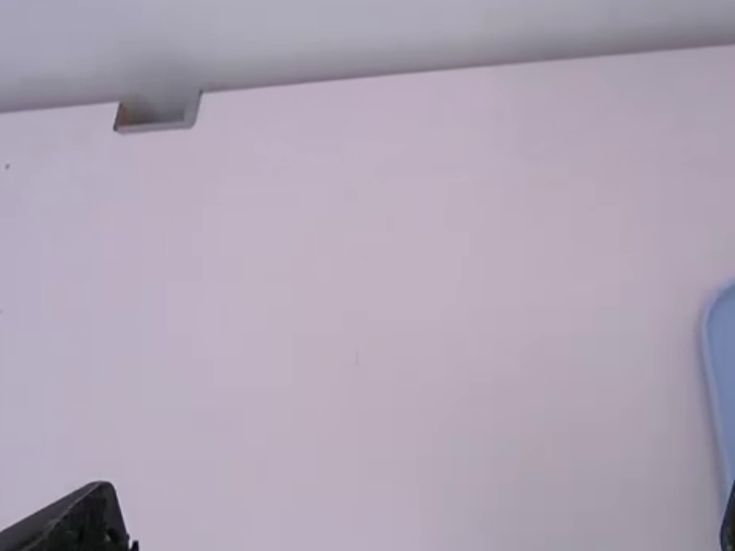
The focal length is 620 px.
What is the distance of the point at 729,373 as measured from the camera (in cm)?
30.0

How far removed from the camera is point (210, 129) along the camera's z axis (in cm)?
45.3

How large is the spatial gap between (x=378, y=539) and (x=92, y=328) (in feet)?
0.729

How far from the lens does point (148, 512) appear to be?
1.103 ft

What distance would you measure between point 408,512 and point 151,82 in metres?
0.377

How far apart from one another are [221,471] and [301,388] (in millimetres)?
61

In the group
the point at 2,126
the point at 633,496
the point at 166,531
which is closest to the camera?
the point at 633,496

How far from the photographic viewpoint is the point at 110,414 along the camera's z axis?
1.205 ft

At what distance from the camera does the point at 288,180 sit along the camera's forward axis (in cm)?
41.8

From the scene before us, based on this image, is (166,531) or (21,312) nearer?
(166,531)

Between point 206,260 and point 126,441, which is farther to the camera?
point 206,260

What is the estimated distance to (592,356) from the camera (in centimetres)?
32.1

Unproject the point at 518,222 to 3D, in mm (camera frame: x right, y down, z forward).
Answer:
(91, -32, 367)

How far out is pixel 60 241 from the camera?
1.427 feet

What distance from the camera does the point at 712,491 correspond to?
27.9 centimetres

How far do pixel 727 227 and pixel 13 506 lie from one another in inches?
17.01

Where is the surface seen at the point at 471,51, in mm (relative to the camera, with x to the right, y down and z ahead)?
(76, -162, 444)

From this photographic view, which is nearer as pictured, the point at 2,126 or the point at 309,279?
the point at 309,279

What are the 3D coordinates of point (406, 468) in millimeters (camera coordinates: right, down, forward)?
(21, 100, 316)

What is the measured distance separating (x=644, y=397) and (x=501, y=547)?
0.105 metres

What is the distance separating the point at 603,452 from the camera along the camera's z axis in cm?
29.8

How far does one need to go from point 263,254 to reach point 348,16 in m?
0.175

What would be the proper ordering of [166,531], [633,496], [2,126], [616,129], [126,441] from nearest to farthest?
[633,496] < [166,531] < [126,441] < [616,129] < [2,126]
